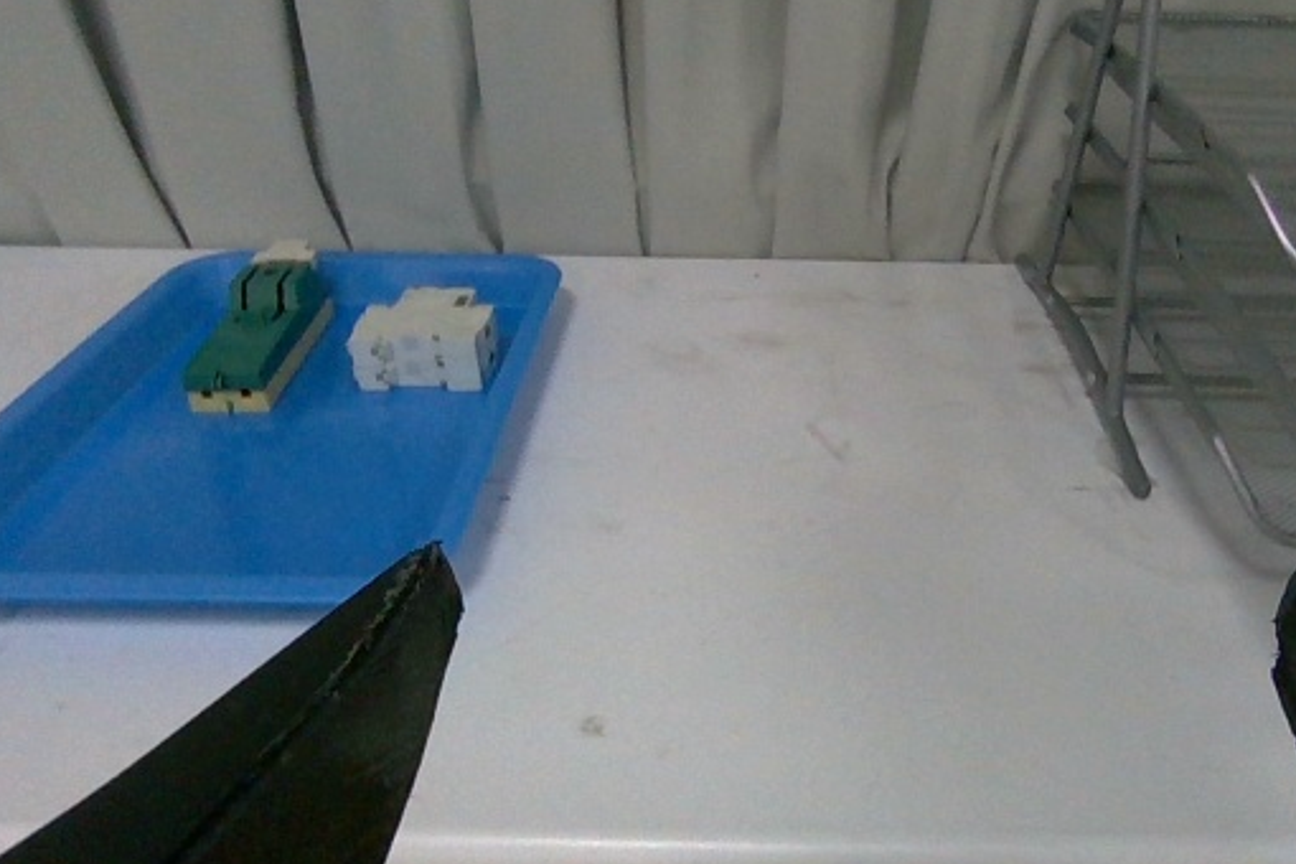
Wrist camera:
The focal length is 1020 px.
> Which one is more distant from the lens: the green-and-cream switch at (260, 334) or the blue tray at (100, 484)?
The green-and-cream switch is deeper.
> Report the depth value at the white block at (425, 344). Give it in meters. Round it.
The white block at (425, 344) sits about 0.58 m away.
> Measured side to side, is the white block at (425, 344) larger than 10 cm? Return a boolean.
False
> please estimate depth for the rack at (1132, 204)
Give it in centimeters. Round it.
The camera is 52 cm from the rack at (1132, 204).
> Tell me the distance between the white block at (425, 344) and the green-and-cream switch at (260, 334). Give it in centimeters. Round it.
About 11 cm, straight-line.
